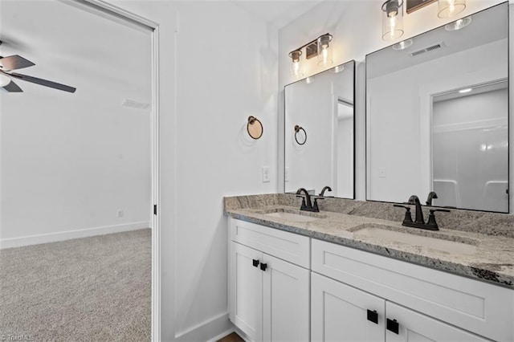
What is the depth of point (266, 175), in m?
2.137
